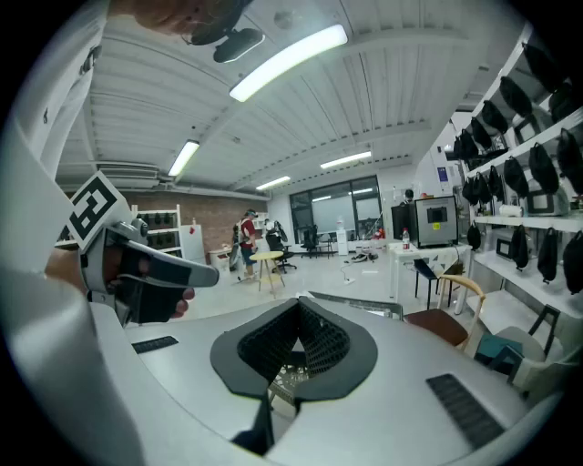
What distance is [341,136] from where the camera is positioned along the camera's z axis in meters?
2.48

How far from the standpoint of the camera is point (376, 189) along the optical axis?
4094 mm

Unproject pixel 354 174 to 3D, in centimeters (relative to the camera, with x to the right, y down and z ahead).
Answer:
(193.5, -193.6, 423.7)

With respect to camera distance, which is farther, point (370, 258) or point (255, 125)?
point (370, 258)

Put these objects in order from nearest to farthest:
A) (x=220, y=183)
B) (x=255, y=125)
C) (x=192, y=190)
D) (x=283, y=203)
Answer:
(x=255, y=125) → (x=192, y=190) → (x=220, y=183) → (x=283, y=203)

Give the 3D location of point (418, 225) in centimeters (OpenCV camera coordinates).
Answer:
(114.5, -6.1, 105.1)

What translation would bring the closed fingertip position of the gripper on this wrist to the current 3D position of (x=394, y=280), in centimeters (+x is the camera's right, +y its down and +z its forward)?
(138.4, 64.1, 153.8)

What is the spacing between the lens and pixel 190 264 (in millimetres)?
116

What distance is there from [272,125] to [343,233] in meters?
3.54

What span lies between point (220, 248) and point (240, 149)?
9.692ft

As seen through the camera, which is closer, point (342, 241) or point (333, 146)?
point (333, 146)

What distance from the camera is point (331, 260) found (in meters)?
3.88

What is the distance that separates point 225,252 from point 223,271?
0.55 m

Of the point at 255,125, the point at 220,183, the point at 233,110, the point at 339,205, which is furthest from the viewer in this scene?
the point at 339,205

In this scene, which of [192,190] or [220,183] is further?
[220,183]

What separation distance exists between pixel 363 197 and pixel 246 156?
12.437ft

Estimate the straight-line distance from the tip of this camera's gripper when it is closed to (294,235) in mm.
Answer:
5332

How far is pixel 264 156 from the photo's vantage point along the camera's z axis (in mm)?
2974

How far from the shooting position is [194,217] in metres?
3.42

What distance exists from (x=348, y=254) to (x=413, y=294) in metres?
2.82

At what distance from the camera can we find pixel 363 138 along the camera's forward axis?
7.763 feet

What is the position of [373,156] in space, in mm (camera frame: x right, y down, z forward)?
(2175, -2177, 3371)

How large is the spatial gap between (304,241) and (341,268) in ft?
6.68

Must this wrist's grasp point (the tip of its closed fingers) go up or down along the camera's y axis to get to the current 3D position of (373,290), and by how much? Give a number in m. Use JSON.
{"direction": "down", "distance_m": 0.859}

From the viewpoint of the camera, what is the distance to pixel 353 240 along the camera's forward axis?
450.6 centimetres

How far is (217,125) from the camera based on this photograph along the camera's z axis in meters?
1.52

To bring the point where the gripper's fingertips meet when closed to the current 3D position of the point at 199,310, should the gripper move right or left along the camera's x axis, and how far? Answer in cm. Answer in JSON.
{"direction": "left", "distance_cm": 161.3}
